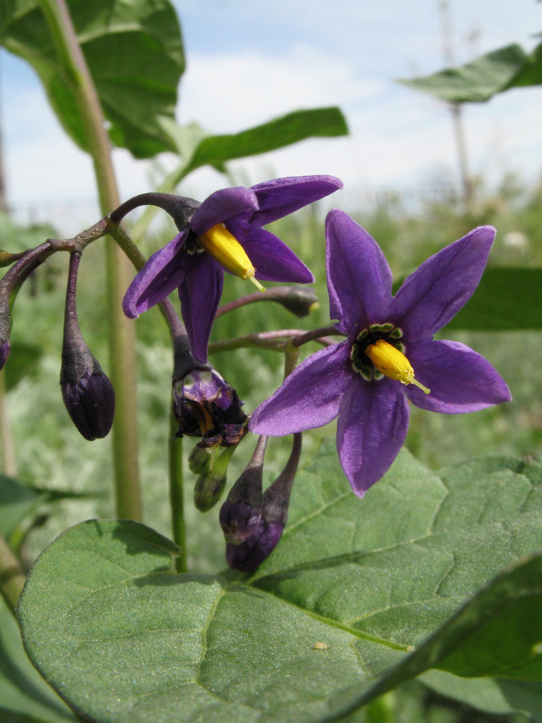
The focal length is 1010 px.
How far is it from the dark purple flower bud @ (83, 374) over to point (124, 585)? I need it in centimeters. It's about 1.4 cm.
If I'm looking through this camera, how far away is the purple star-shaped flower @ (397, 328)? I need it in centimeters. The camera is 7.0 cm from the purple star-shaped flower @ (397, 328).
distance from camera to the yellow anther cone @ (229, 253)? I need it in centimeters. 6.6 cm.
Is point (54, 564) nearer to the point the photo was taken from than point (0, 512)? yes
Depth reading at the dark purple flower bud @ (83, 374)? I need it in centimeters. Depth: 6.8 cm.
Depth to point (334, 374), please. I need it in centimeters. That's 6.8 cm.
